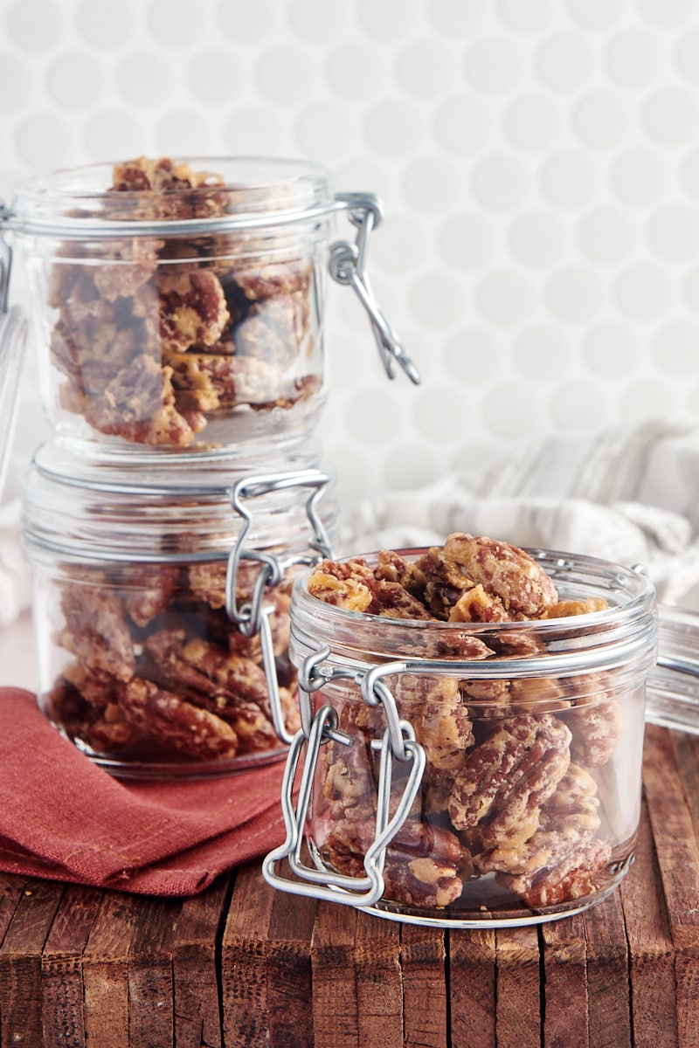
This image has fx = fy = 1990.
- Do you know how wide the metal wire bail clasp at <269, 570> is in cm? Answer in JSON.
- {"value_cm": 3.2}
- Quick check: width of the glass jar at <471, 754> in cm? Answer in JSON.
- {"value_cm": 10.4}
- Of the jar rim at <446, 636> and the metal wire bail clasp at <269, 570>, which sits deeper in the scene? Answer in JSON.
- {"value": "metal wire bail clasp"}
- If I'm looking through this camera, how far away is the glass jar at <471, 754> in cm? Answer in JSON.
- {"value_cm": 50.5}
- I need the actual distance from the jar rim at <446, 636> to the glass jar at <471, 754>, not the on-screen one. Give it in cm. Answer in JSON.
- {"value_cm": 3.1}
